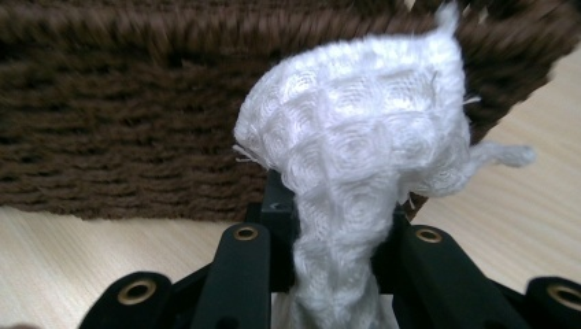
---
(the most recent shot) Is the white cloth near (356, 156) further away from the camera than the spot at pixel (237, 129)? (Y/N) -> N
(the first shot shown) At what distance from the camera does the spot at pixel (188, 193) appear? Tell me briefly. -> About 147 millimeters from the camera.
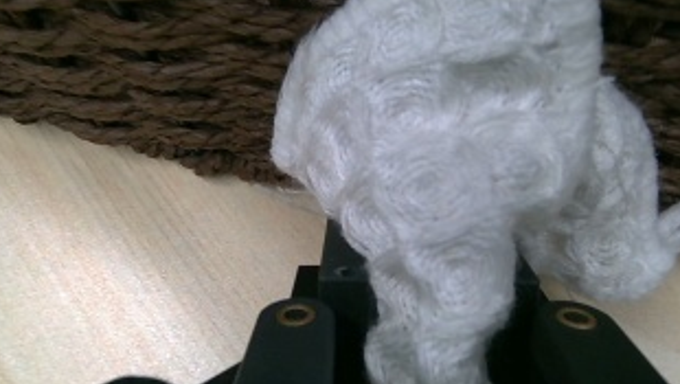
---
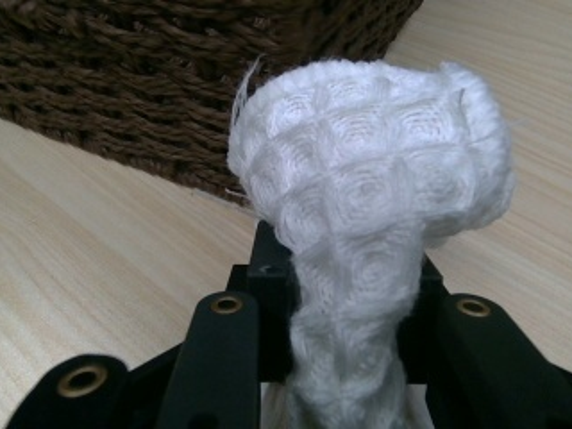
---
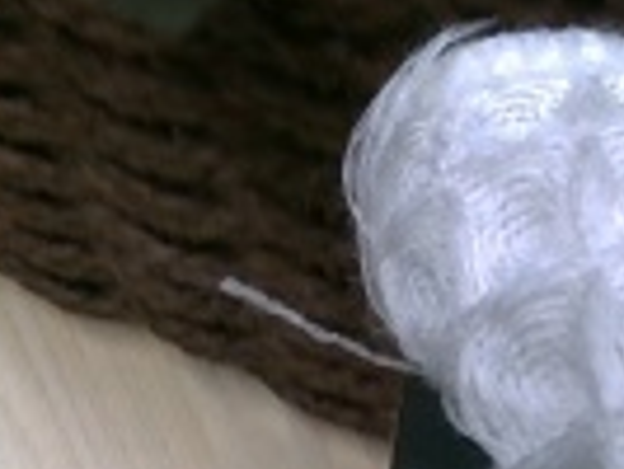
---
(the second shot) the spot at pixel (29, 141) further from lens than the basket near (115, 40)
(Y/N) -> Y
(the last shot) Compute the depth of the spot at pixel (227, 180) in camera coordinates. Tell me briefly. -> 134 millimeters.
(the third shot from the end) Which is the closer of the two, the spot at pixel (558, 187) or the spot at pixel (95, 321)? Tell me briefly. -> Going with the spot at pixel (558, 187).
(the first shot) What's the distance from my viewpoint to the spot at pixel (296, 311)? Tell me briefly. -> 76 millimeters from the camera.
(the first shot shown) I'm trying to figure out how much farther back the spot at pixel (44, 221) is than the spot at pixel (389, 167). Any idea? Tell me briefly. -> 108 millimeters, approximately.
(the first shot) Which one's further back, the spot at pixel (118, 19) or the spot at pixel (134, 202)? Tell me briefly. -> The spot at pixel (134, 202) is more distant.
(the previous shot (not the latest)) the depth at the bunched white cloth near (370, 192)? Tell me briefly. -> 66 millimeters.
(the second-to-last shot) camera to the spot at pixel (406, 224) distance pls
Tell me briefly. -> That's 65 millimeters.
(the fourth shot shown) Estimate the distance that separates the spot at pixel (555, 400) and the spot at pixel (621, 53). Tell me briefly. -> About 24 millimeters.
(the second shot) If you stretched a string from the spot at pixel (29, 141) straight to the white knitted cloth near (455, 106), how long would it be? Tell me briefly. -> Just about 127 millimeters.
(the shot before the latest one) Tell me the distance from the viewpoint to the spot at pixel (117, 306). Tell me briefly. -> The spot at pixel (117, 306) sits about 148 millimeters away.
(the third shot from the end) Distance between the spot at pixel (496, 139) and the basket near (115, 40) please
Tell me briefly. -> About 70 millimeters, straight-line.
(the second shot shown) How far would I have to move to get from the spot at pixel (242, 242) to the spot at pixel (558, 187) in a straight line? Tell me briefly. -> Somewhere around 86 millimeters.
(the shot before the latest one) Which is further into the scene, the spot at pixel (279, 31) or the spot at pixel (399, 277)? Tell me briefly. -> The spot at pixel (279, 31) is the more distant one.
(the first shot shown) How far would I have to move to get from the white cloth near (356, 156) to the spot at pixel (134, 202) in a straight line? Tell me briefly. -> That's roughly 132 millimeters.
